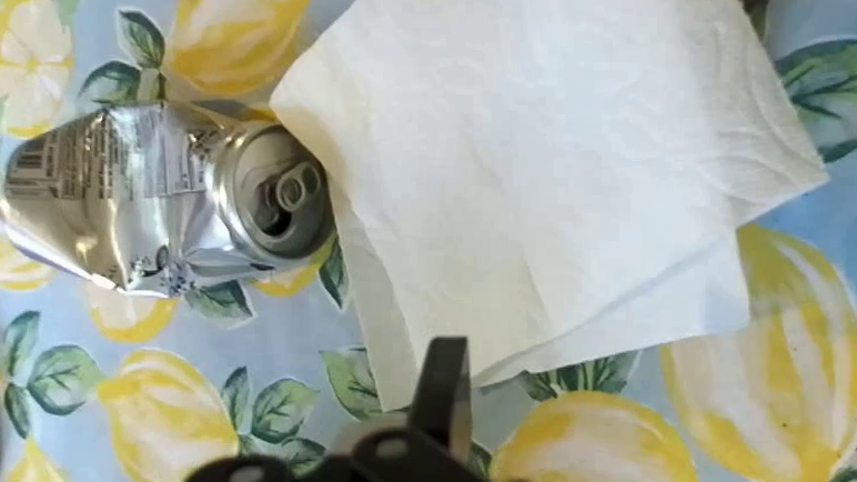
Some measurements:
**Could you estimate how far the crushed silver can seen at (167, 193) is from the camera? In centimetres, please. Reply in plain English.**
From the viewpoint of this photo, the crushed silver can seen at (167, 193) is 33.8 cm away.

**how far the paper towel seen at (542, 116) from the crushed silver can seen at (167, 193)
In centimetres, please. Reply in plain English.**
As the crow flies, the paper towel seen at (542, 116) to the crushed silver can seen at (167, 193) is 18.1 cm.

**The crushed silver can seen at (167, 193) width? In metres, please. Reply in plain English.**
Edge to edge, the crushed silver can seen at (167, 193) spans 0.081 m.

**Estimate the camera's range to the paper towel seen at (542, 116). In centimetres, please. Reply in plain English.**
The paper towel seen at (542, 116) appears at a camera distance of 24.6 cm.

